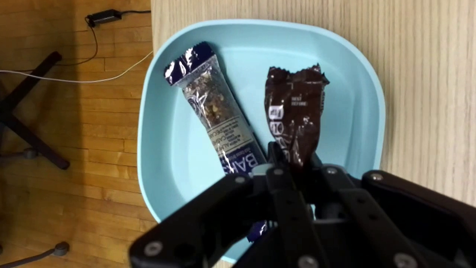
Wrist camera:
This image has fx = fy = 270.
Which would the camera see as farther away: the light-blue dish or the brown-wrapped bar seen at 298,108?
The light-blue dish
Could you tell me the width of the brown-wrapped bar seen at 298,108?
2.8 cm
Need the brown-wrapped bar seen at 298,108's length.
4.4 cm
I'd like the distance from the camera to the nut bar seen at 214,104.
21.8 cm
